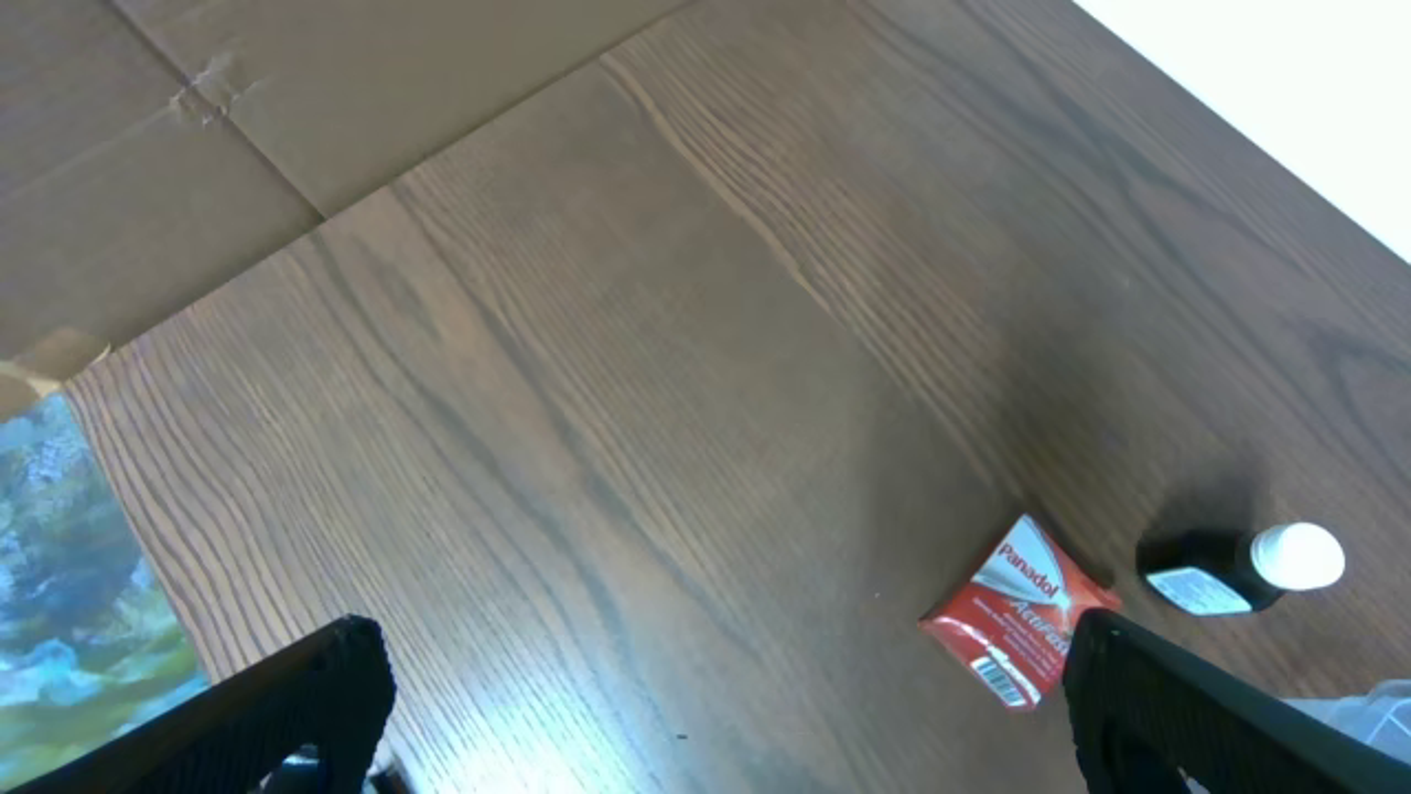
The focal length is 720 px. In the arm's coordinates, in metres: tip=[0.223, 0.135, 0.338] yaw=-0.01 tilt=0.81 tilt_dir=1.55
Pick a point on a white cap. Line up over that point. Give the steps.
White cap: pixel (1295, 550)
Where the gripper would land: (699, 659)
Gap right in the image ≈ 0.280 m
Gap up in the image ≈ 0.051 m
Image right, in the arm's axes = (cos(yaw), sin(yaw)) = (cos(-0.01), sin(-0.01)) = (1.000, -0.010)
Image up, in the arm's axes = (-sin(yaw), cos(yaw)) = (0.010, 1.000)
Move = gap right × image right + gap up × image up = 0.280 × (1.000, -0.010) + 0.051 × (0.010, 1.000) = (0.281, 0.048) m
New position = tip + move = (0.223, 0.135) + (0.281, 0.048) = (0.504, 0.183) m
Length of the move = √(0.281² + 0.048²) = 0.285 m
Lined up already (within 0.02 m)? 0.285 ≥ 0.02, so no
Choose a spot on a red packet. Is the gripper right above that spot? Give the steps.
Red packet: pixel (1006, 620)
Where the gripper would land: (699, 659)
Gap right in the image ≈ 0.170 m
Gap up in the image ≈ 0.022 m
Image right, in the arm's axes = (cos(yaw), sin(yaw)) = (cos(-0.01), sin(-0.01)) = (1.000, -0.010)
Image up, in the arm's axes = (-sin(yaw), cos(yaw)) = (0.010, 1.000)
Move = gap right × image right + gap up × image up = 0.170 × (1.000, -0.010) + 0.022 × (0.010, 1.000) = (0.170, 0.020) m
New position = tip + move = (0.223, 0.135) + (0.170, 0.020) = (0.393, 0.155) m
Length of the move = √(0.170² + 0.020²) = 0.171 m
Lined up (within 0.02 m)? 0.171 ≥ 0.02, so no
